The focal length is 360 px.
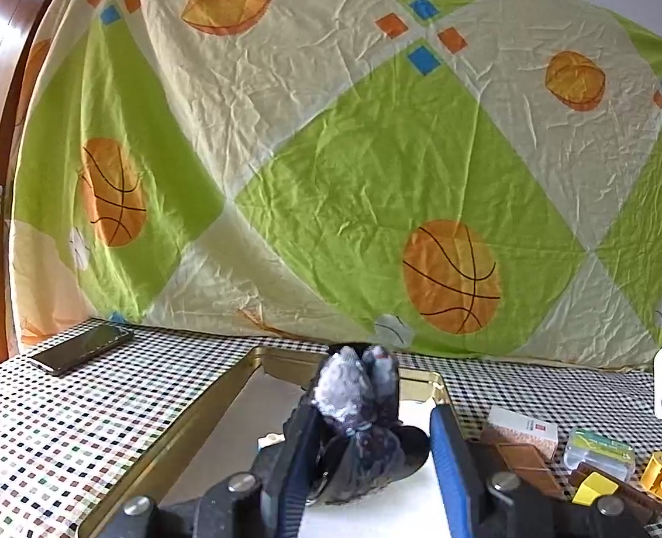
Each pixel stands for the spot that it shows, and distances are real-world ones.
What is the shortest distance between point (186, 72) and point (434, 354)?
1.826ft

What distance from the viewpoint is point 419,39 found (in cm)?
42.8

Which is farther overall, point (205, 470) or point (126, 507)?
point (205, 470)

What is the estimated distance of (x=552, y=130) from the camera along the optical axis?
1.455ft

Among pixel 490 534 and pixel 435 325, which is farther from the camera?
pixel 435 325

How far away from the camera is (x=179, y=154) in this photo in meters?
0.461

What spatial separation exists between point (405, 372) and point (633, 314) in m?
0.491

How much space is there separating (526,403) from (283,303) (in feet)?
1.173

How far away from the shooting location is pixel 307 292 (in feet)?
1.628

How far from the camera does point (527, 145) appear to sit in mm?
447

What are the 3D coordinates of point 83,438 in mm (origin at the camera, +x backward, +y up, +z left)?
(-223, -129, 216)

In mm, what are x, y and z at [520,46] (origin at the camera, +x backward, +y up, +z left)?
(-427, 368, -277)

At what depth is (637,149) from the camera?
44.2 centimetres

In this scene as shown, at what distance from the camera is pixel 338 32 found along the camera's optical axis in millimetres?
426

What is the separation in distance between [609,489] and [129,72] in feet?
2.493

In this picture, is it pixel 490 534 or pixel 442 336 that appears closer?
pixel 490 534

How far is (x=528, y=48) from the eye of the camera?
1.401ft

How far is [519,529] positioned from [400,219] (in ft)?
1.417

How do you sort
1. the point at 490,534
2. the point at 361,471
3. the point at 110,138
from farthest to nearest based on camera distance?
1. the point at 110,138
2. the point at 361,471
3. the point at 490,534

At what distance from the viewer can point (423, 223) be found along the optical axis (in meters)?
0.462

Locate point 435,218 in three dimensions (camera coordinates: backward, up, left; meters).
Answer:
(-0.460, 0.070, -0.138)

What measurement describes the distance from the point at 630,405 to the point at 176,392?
61.6 centimetres

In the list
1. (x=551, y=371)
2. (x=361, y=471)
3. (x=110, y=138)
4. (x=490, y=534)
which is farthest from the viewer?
(x=551, y=371)
